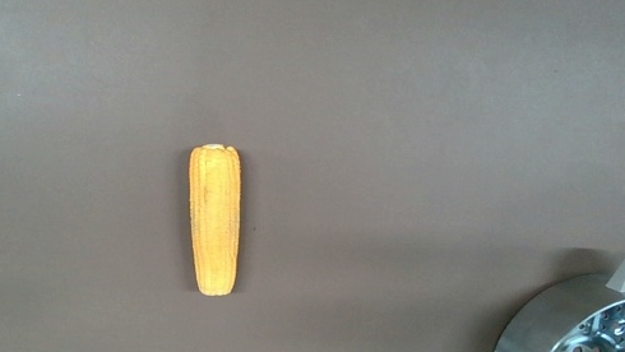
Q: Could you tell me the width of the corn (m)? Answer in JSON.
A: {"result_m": 0.047}
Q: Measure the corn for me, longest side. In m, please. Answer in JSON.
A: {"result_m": 0.154}
